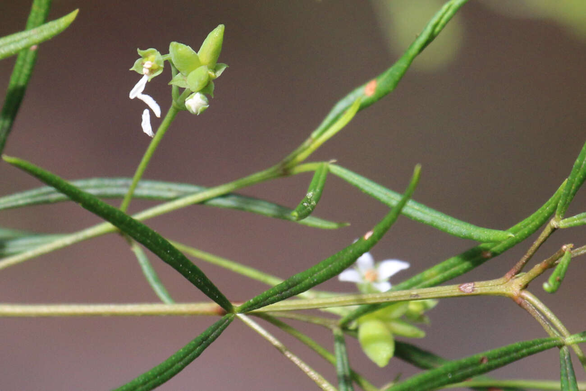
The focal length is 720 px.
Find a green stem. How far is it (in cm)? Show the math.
Position in the image: (148, 155)
Edge pixels: (120, 209), (174, 106)
Apparent span = √((174 − 120)² + (209 − 106)²) = 116 px
True span ≈ 1.2 cm
Distance from the camera = focal length × true span ÷ apparent span = 720 × 1.2 ÷ 116 = 7.4 cm
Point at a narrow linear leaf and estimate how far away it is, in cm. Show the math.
Position in the image: (130, 231)
Edge pixels: (4, 155), (231, 305)
Apparent span = √((231 − 4)² + (305 − 155)²) = 272 px
True span ≈ 2.3 cm
Distance from the camera = focal length × true span ÷ apparent span = 720 × 2.3 ÷ 272 = 6.1 cm
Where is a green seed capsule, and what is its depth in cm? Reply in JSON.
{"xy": [211, 47], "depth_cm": 6.7}
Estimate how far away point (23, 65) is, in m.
0.080
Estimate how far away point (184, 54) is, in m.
0.067
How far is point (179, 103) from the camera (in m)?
0.068
